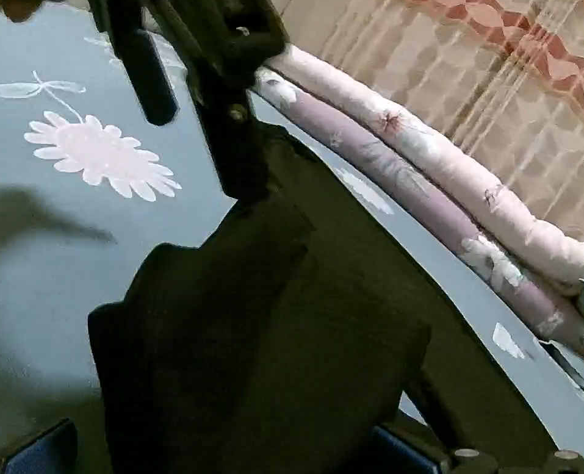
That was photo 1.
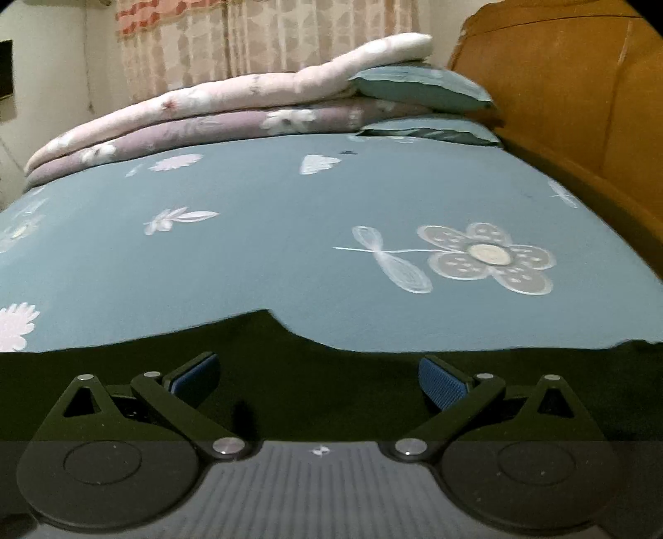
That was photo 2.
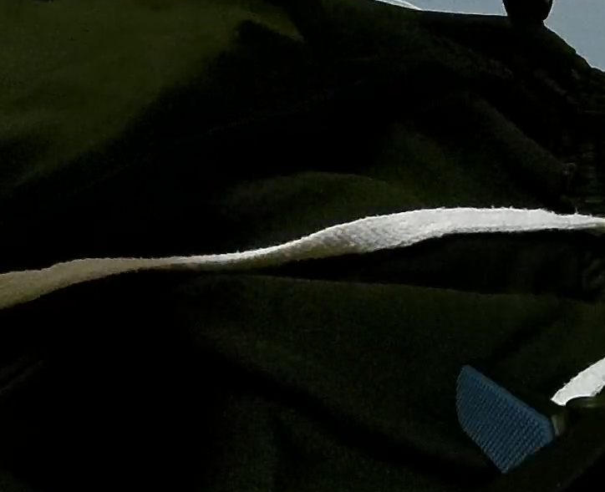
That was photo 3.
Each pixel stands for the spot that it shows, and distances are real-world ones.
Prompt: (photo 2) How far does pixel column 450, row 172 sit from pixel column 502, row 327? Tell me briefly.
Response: It comes to 396 mm.

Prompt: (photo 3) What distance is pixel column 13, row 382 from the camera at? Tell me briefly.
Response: Approximately 101 mm.

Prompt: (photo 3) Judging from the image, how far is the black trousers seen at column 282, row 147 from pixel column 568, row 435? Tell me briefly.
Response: My estimate is 137 mm.

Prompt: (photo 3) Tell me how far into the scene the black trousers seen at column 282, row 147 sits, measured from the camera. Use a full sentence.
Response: The black trousers seen at column 282, row 147 sit about 196 mm away.

